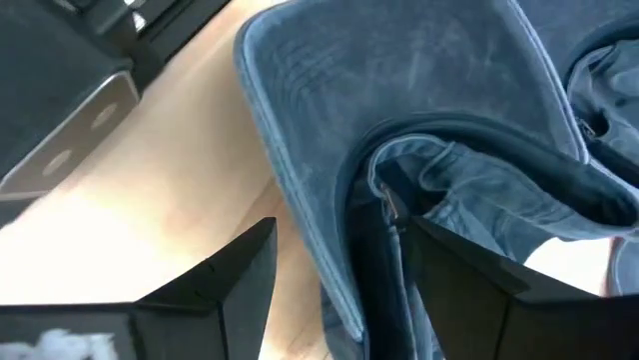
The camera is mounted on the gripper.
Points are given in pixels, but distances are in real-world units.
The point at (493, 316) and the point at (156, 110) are 13 cm apart.
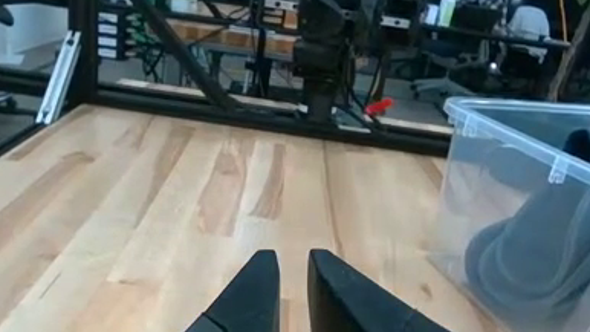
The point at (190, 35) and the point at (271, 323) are 173 cm apart.
